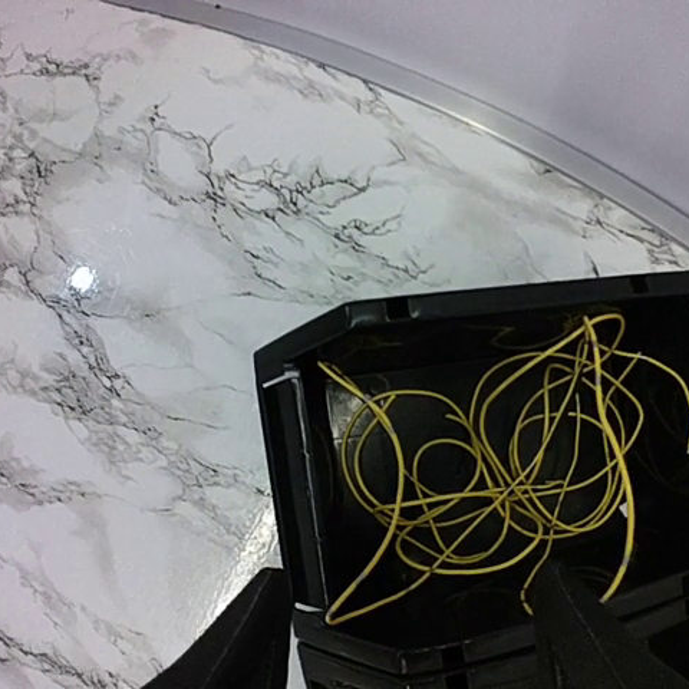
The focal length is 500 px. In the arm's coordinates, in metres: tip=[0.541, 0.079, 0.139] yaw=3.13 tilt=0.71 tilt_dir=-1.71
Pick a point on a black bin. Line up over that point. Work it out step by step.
Black bin: at (681, 537)
Spot straight below the gripper: (382, 526)
Offset right in the picture ≈ 0.121 m
Offset up in the picture ≈ -0.011 m
Picture right, in the arm's axes = (cos(yaw), sin(yaw)) = (cos(3.13), sin(3.13)) = (-1.000, 0.012)
Picture up, in the arm's axes = (-sin(yaw), cos(yaw)) = (-0.012, -1.000)
Move = offset right * picture right + offset up * picture up = 0.121 * (-1.000, 0.012) + (-0.011) * (-0.012, -1.000) = (-0.121, 0.012) m
Target = tip + move = (0.541, 0.079) + (-0.121, 0.012) = (0.420, 0.091) m
Length of the move = sqrt((-0.121)^2 + 0.012^2) = 0.122 m
Lined up to begin with (within 0.02 m)? 0.122 >= 0.02, so no
